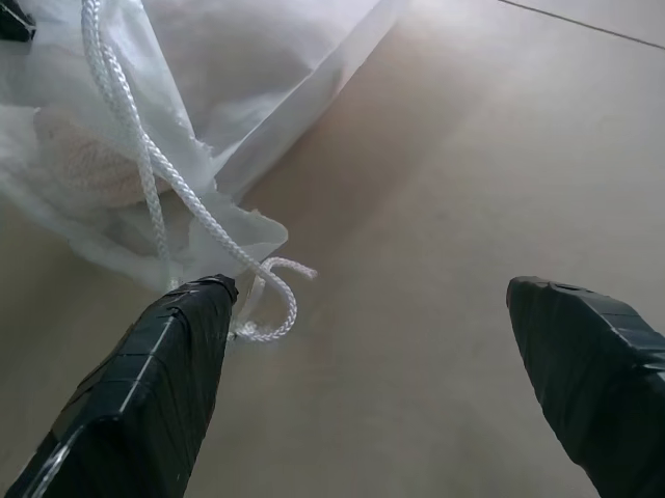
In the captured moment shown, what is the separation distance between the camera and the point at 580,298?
74 millimetres

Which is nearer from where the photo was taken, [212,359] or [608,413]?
[608,413]

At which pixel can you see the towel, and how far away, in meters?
(88, 155), 0.133 meters

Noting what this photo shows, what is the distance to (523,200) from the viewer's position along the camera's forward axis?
159 millimetres

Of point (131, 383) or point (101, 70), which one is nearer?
point (131, 383)

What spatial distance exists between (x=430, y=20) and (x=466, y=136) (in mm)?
81

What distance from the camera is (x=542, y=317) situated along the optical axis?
8.5 cm

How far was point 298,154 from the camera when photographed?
0.597ft

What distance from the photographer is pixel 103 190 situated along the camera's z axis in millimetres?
138

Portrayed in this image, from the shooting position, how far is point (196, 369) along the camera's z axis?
0.248 ft

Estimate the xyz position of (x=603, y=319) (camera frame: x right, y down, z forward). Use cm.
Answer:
(4.6, 1.2, 6.7)

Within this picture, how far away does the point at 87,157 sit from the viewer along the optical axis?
133mm

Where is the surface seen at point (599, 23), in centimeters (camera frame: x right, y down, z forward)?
(13.6, -11.3, 20.3)

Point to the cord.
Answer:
(179,185)

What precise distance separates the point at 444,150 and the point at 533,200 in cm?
4.2

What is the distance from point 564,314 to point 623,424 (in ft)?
0.070

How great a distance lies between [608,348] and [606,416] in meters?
0.011

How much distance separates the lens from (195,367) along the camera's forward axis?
7.5 cm

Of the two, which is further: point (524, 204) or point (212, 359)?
point (524, 204)
